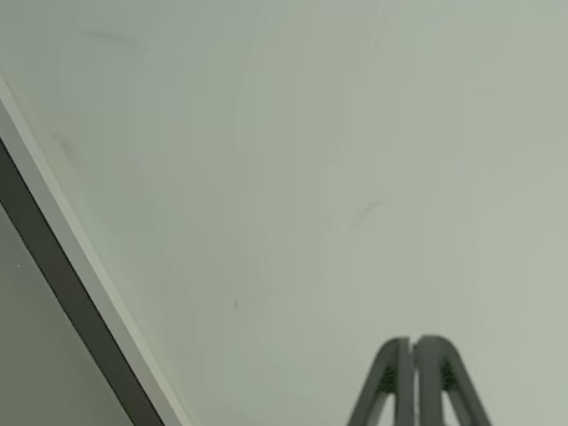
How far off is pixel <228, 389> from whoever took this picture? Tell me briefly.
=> The range from the camera to pixel <228, 389> is 71.6 centimeters.
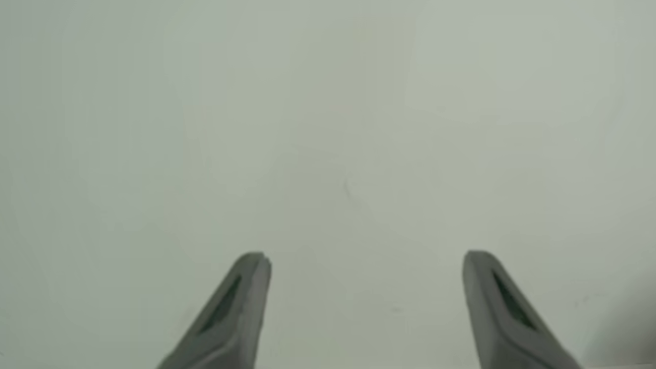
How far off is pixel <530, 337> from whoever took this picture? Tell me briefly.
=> The range from the camera to pixel <530, 337> is 7.5 centimeters.
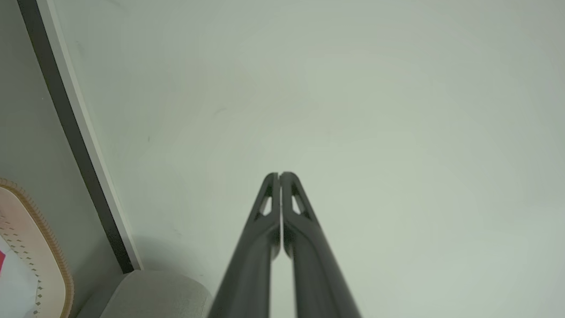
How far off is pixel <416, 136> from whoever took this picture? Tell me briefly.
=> The range from the camera to pixel <416, 136> is 59.2 centimeters.
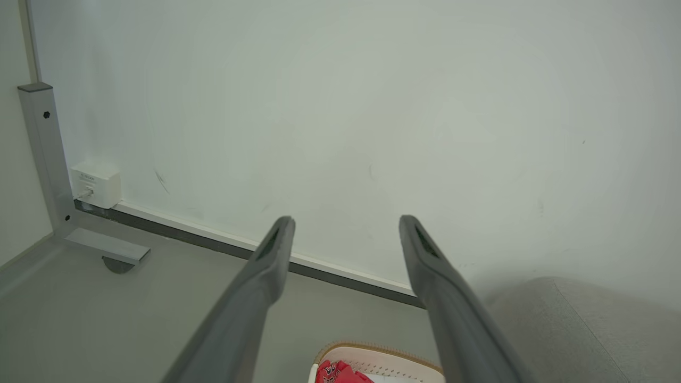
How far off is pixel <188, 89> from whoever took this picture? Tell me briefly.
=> The range from the camera to pixel <188, 89> is 51.3 centimeters.
